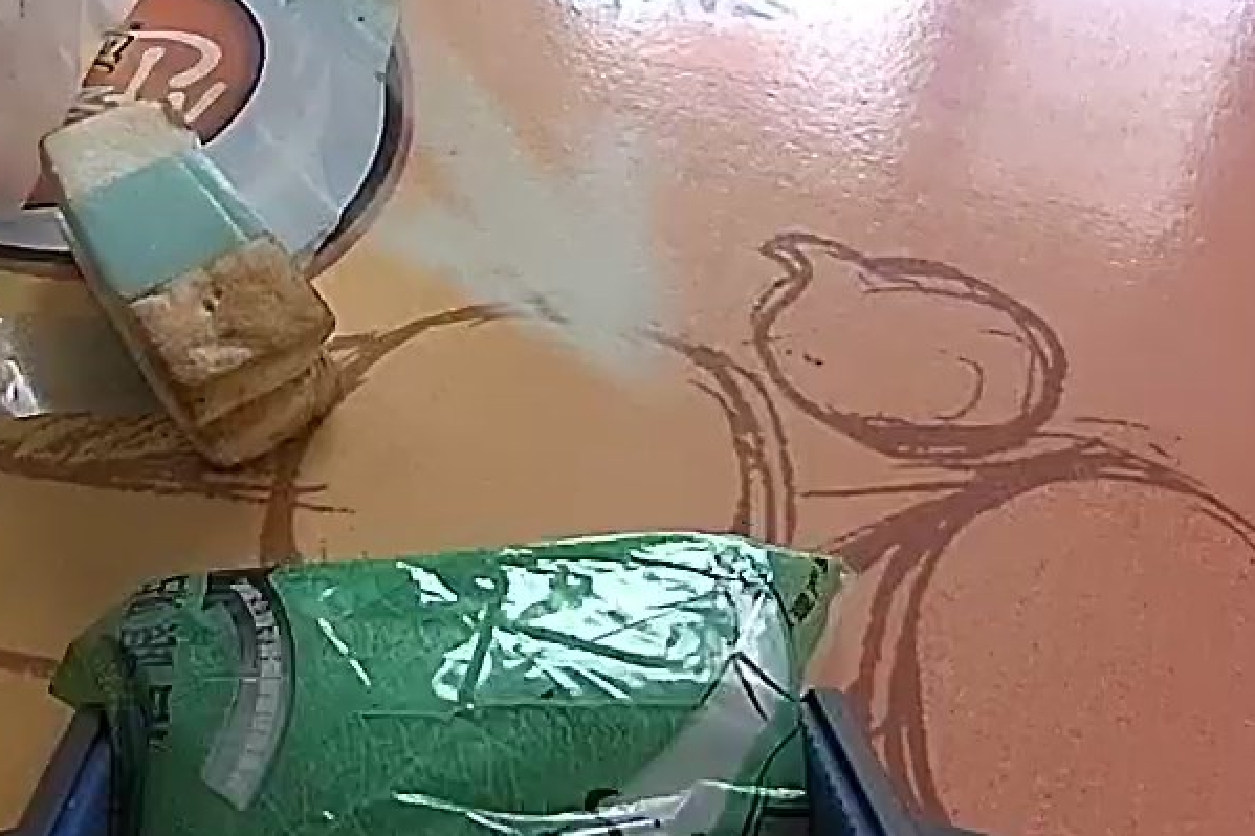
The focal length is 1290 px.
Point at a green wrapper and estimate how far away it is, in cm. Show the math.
Location: (468, 734)
Edge pixels: (121, 775), (796, 692)
Apparent span = √((796 − 121)² + (775 − 692)²) = 680 px
Physical span ≈ 5.9 cm
Distance = focal length × physical span ÷ apparent span = 1290 × 5.9 ÷ 680 = 11.2 cm
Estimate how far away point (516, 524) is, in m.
0.145
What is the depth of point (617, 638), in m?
0.112
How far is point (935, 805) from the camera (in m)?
0.123
